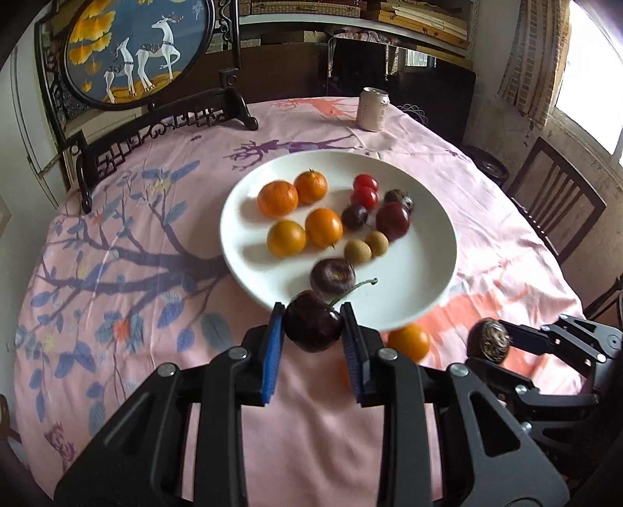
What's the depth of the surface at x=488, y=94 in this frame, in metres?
0.967 metres or so.
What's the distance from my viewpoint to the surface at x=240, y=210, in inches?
10.0 inches from the camera.
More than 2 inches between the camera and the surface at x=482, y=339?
yes
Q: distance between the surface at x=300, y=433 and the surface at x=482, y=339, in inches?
Straight line: 5.8 inches.
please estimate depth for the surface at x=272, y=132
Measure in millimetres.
435 millimetres.
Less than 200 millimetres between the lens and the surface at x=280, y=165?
no
